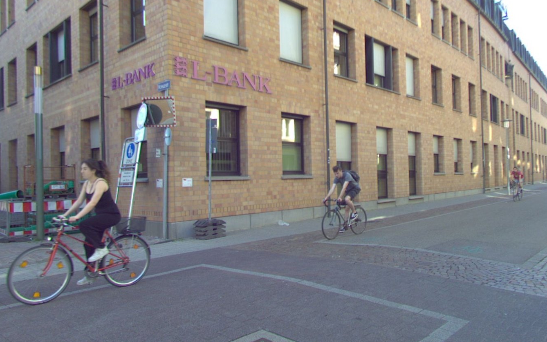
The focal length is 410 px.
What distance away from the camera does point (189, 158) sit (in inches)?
417

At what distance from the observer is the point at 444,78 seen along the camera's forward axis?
2320 centimetres

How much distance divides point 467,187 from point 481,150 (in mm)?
3893

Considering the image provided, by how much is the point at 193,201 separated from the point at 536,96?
5364 centimetres

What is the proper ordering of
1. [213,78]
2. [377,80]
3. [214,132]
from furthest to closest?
[377,80] → [213,78] → [214,132]

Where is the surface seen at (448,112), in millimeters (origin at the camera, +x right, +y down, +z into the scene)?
(10195, -3320, 23383)

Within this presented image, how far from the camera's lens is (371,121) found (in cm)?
1716

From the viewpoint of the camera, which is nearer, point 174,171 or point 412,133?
point 174,171

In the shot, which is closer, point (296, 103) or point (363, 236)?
point (363, 236)

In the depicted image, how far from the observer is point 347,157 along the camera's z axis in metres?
16.3

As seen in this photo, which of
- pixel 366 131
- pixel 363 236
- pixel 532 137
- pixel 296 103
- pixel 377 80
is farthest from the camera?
pixel 532 137

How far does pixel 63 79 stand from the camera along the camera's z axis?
56.2ft

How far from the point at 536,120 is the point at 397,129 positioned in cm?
4013

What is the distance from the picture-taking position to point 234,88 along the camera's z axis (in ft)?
38.5

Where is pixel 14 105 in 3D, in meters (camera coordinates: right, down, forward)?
(-12.19, -3.01, 19.55)

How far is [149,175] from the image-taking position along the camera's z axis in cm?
1074

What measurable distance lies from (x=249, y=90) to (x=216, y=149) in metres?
2.62

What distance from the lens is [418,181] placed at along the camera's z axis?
2080 cm

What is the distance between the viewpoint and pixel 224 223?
416 inches

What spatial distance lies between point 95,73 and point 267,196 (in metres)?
6.74

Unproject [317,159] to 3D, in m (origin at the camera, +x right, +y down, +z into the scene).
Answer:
(1.59, -0.41, 14.47)

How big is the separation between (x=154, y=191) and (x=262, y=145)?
141 inches

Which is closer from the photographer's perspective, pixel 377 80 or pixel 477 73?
pixel 377 80
